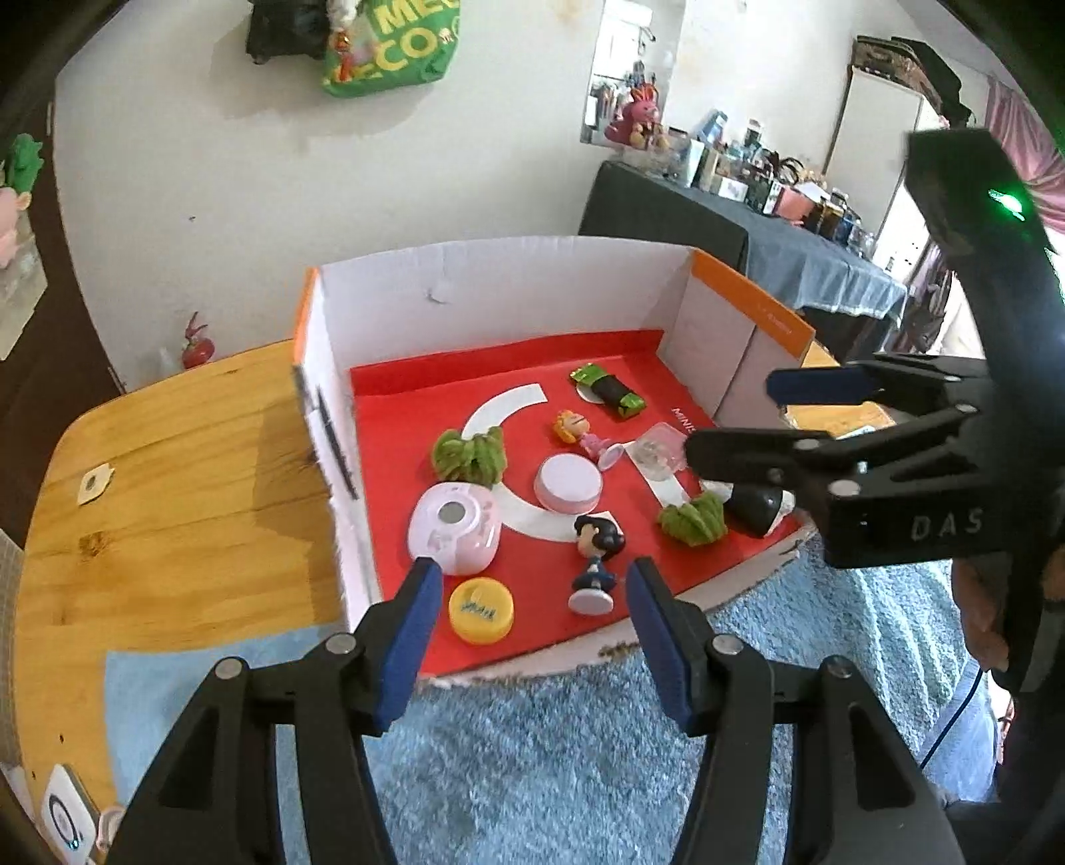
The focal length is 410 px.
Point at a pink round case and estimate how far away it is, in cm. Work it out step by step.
Location: (456, 533)
Edge pixels: (409, 520), (499, 537)
Size in the image = √((499 - 409)² + (537 - 520)²) = 92 px
True size ≈ 5.2 cm
Distance from the camera = focal length · true size / size in the image = 410 · 5.2 / 92 = 23.2 cm
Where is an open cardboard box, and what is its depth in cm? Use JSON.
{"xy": [500, 300], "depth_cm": 28.9}
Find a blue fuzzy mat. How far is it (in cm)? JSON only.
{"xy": [533, 766], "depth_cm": 16.2}
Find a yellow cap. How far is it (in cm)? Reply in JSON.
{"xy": [481, 609], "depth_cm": 18.7}
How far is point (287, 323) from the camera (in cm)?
112.4
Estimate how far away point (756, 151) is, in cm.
108.9
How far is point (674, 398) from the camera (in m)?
0.347
